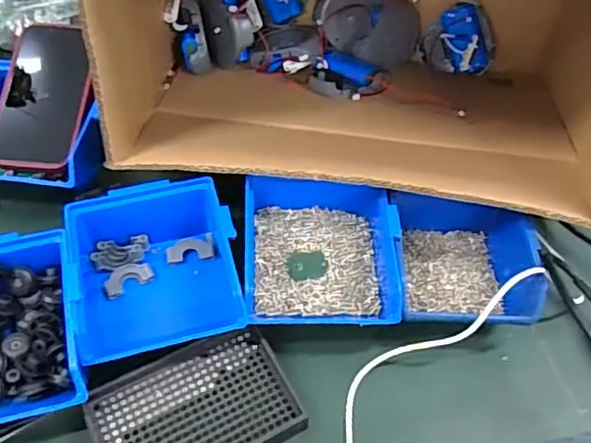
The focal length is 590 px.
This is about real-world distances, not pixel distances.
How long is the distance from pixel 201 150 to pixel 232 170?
5.8 cm

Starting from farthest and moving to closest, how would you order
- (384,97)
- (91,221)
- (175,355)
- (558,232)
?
(384,97) > (558,232) > (91,221) > (175,355)

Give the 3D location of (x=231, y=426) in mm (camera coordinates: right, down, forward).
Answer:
(-45, 144, 414)

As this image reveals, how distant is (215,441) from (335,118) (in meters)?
0.324

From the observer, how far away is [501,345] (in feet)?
1.562

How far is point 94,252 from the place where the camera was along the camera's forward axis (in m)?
0.487

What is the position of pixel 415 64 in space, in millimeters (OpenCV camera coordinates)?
(136, -179, 671)

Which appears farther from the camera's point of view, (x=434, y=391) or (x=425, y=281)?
(x=425, y=281)

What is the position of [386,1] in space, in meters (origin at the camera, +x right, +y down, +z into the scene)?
(0.100, -0.241, 0.646)

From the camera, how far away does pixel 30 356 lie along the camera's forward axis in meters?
0.428

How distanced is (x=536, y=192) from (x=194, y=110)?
0.324 meters

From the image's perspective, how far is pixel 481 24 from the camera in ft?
2.113

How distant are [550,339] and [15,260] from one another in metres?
0.425

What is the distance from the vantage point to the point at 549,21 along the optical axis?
63.7cm

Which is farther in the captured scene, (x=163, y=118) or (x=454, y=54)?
(x=454, y=54)

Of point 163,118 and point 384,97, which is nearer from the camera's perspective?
point 163,118

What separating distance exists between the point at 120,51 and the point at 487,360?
0.378 meters

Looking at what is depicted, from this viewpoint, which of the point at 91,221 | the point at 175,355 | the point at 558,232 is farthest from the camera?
the point at 558,232

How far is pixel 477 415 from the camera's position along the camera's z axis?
1.445 ft

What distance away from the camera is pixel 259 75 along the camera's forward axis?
0.631 m

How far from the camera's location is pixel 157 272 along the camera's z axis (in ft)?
1.619

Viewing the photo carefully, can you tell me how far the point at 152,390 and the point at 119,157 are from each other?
186 mm

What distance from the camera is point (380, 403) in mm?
439
